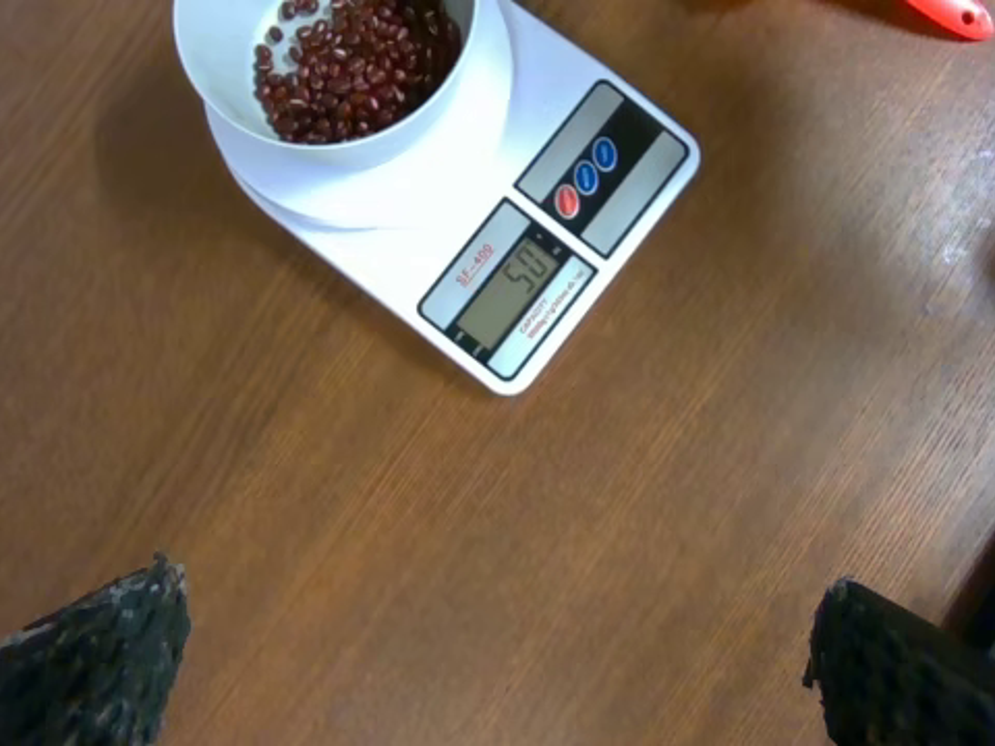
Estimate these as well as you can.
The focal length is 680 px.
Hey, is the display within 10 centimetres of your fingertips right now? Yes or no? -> No.
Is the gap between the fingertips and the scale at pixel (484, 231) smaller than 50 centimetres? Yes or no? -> Yes.
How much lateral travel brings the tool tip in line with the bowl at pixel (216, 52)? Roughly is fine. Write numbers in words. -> Left by twelve centimetres.
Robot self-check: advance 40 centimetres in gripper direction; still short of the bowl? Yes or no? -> No.
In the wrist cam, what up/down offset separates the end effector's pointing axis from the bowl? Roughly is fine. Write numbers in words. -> Up by seven centimetres.
